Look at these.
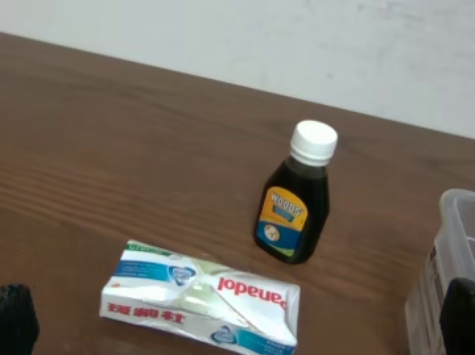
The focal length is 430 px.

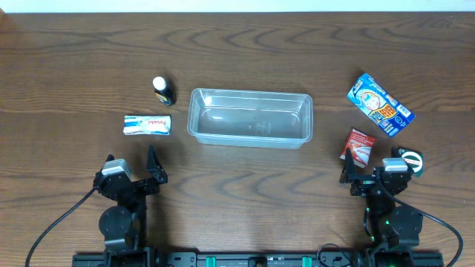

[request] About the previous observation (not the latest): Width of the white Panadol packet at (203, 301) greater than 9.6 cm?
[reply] Nope.
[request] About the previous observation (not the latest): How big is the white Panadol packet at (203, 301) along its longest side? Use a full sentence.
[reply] The overall length of the white Panadol packet at (203, 301) works out to 11.8 cm.
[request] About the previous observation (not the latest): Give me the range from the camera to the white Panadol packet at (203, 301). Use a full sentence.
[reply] The white Panadol packet at (203, 301) has a depth from the camera of 25.9 cm.
